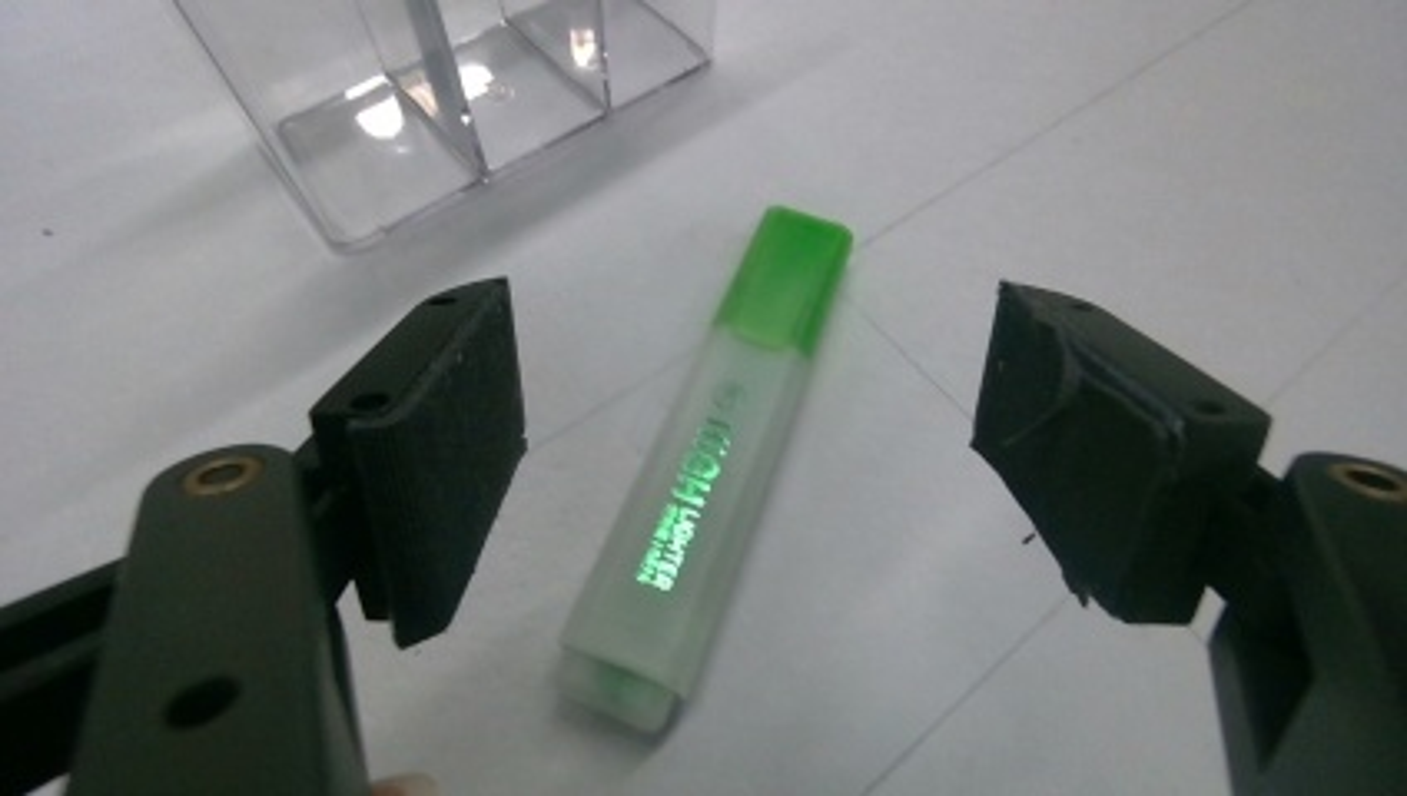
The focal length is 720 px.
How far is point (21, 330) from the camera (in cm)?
16.9
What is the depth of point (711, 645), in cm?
14.0
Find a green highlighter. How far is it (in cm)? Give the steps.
Position in the image: (715, 475)
Edge pixels: (654, 445), (768, 491)
Size in the image = √((768 - 654)² + (491 - 445)²) = 123 px
True size ≈ 2.5 cm
Depth = focal length · true size / size in the image = 720 · 2.5 / 123 = 14.6 cm
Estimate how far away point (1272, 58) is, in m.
0.231
